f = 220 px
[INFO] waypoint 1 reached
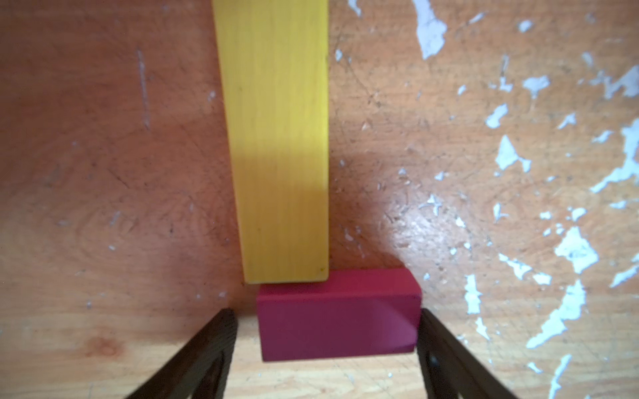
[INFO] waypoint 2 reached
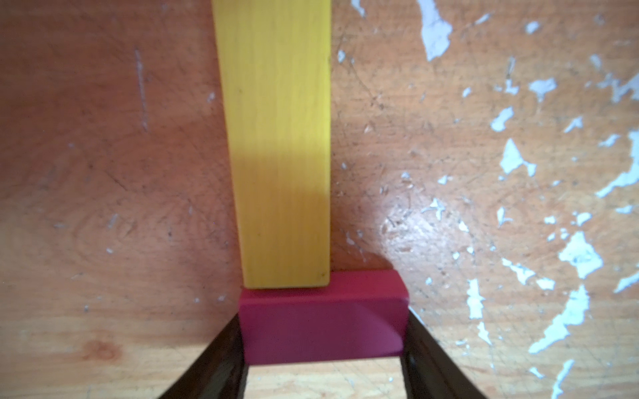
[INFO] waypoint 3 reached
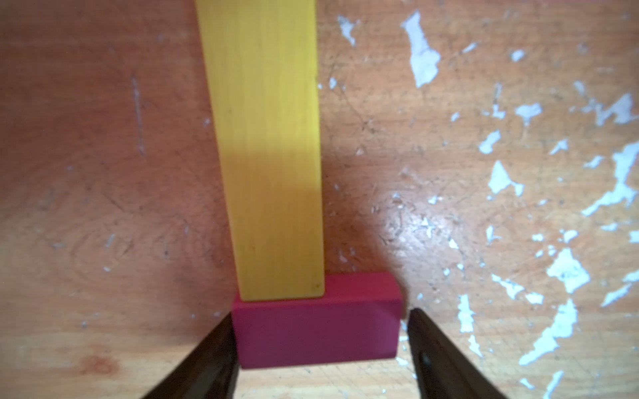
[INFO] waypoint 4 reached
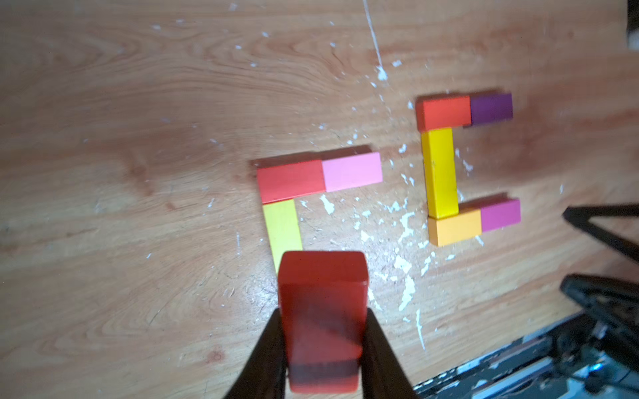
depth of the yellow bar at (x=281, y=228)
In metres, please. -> around 0.207 metres
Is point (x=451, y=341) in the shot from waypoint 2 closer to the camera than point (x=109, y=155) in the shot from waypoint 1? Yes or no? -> no
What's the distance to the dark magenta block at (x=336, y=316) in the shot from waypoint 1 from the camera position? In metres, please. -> around 0.080 metres
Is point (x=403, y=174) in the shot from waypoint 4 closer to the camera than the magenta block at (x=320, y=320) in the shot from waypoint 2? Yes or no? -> no
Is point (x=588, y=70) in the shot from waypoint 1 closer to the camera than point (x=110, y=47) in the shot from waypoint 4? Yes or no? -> yes
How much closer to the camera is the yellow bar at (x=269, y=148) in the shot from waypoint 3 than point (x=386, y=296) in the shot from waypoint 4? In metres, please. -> 0.190 metres
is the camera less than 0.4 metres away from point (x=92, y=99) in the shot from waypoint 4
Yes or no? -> yes
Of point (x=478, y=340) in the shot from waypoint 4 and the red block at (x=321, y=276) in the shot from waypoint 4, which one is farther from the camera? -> point (x=478, y=340) in the shot from waypoint 4
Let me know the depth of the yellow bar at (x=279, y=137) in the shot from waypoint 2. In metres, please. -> around 0.062 metres
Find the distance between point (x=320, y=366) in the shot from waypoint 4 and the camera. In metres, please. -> around 0.084 metres
